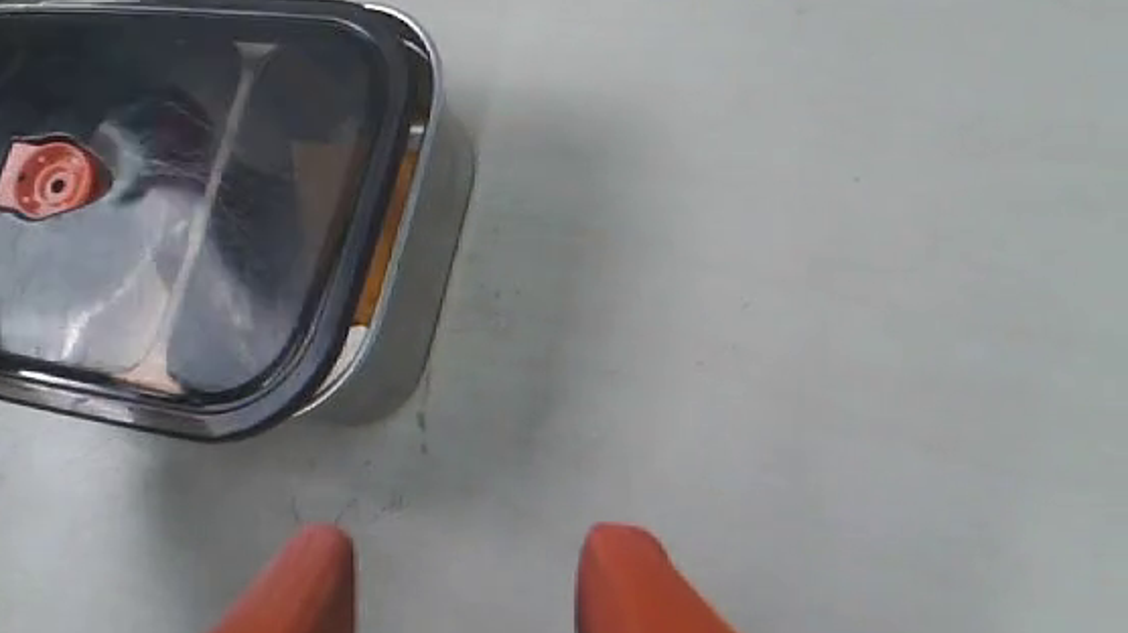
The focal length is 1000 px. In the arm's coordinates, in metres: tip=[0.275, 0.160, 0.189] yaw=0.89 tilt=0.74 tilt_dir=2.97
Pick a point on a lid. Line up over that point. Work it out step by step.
Lid: at (118, 212)
Going straight down, the gripper lands at: (739, 611)
Gap right in the picture: about -0.173 m
Gap up in the picture: about 0.120 m
Picture right, in the arm's axes = (cos(yaw), sin(yaw)) = (cos(0.89), sin(0.89)) = (0.629, 0.777)
Picture up, in the arm's axes = (-sin(yaw), cos(yaw)) = (-0.777, 0.629)
Move = gap right * picture right + gap up * picture up = -0.173 * (0.629, 0.777) + 0.120 * (-0.777, 0.629) = (-0.202, -0.059) m
Target = tip + move = (0.275, 0.160) + (-0.202, -0.059) = (0.073, 0.101) m
Length of the move = sqrt((-0.202)^2 + (-0.059)^2) = 0.210 m
Already lined up (within 0.02 m)? 0.210 >= 0.02, so no
